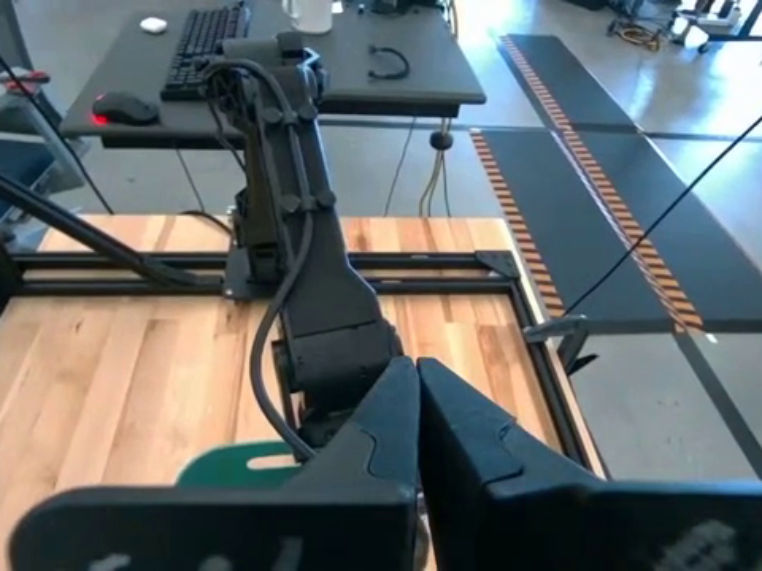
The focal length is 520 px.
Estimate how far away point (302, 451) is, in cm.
31.2
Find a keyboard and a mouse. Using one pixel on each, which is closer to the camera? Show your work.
Keyboard: at (219, 24), depth ≈ 121.4 cm
Mouse: at (121, 108), depth ≈ 95.3 cm
Compare the depths: 95.3 < 121.4
Closer: mouse
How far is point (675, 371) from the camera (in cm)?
184.5
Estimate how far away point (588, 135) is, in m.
3.078
